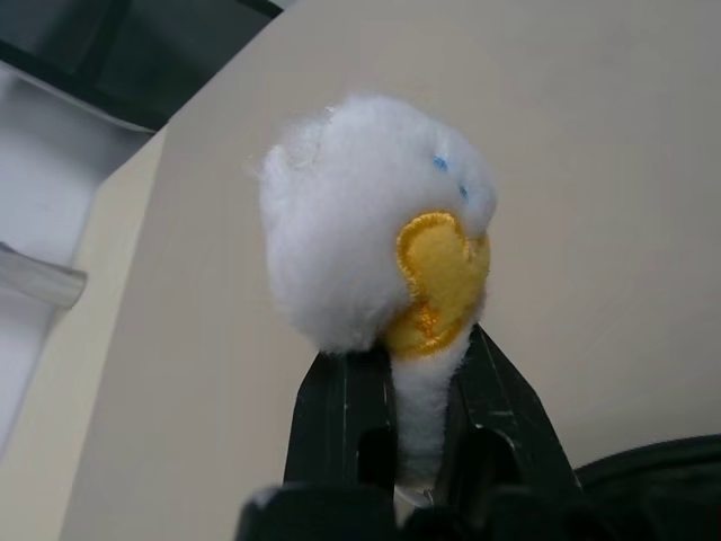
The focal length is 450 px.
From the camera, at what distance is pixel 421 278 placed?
6.5 centimetres

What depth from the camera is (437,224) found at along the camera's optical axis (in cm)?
6.6

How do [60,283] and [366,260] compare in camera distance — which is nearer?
[366,260]

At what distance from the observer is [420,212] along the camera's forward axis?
0.065 meters

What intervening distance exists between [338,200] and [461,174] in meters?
0.022

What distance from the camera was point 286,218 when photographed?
65mm

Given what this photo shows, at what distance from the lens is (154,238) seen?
471 millimetres

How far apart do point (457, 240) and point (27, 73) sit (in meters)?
0.696

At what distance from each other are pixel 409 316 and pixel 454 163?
0.026 m

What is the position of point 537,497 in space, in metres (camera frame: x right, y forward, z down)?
(0.022, 0.055, 0.028)

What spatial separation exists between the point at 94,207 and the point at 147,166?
0.445 feet

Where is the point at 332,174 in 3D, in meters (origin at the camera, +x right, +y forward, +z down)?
(-0.004, 0.065, -0.015)

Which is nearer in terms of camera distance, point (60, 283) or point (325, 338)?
point (325, 338)

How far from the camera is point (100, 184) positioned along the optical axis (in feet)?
2.236

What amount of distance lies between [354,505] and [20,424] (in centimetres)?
61.3

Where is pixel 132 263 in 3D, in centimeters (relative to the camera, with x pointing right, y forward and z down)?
(-24.6, 48.4, -1.3)

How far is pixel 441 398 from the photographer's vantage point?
0.067 meters

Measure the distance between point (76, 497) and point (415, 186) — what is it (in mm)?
414

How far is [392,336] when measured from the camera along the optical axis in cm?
6.7

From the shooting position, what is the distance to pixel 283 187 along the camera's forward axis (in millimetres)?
69
